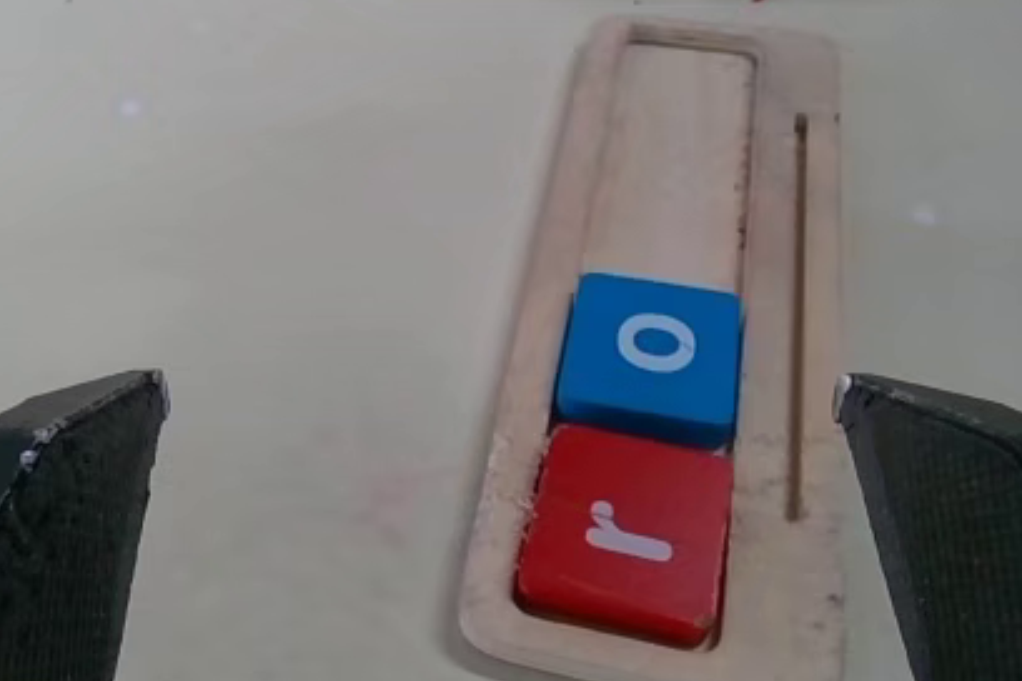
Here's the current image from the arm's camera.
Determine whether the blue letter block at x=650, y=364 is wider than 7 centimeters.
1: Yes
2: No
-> 2
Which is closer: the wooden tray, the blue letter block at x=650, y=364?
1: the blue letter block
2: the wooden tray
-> 1
